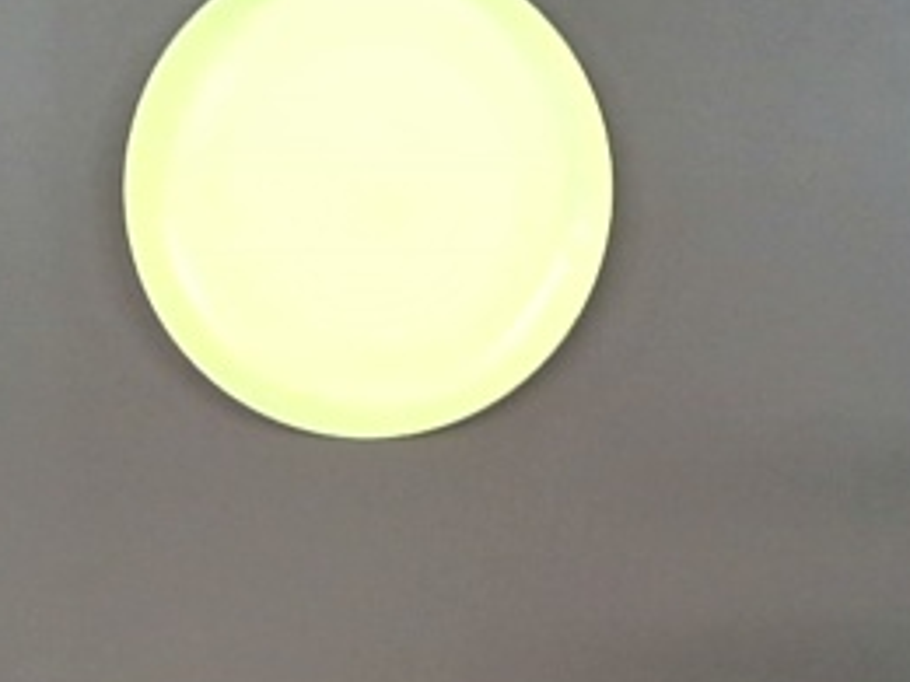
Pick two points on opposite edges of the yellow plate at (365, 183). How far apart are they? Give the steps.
Actual span ≈ 18.5 cm
Edges: (124, 188), (610, 188)
Apparent span = 610 - 124 = 486 px
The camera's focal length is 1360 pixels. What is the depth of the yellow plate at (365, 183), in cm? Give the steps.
Distance from the camera = focal length · actual span / apparent span = 1360 · 18.5 / 486 = 51.8 cm
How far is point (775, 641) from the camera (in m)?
0.57
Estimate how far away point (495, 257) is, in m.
0.53
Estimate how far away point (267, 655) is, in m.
0.57
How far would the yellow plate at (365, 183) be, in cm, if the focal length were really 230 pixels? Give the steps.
Distance from the camera = focal length · actual span / apparent span = 230 · 18.5 / 486 = 8.8 cm
